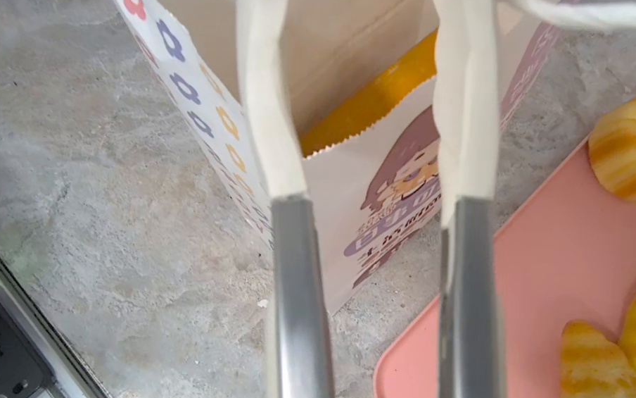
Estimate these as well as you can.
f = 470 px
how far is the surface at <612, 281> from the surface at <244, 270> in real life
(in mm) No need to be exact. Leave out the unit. 328
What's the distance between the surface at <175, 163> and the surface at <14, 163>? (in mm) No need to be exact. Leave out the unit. 134
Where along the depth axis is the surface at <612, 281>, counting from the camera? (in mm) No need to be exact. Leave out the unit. 389
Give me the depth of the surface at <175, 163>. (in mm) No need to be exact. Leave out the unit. 455
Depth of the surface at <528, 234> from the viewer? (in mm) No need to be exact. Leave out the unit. 409
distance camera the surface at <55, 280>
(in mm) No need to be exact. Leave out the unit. 426
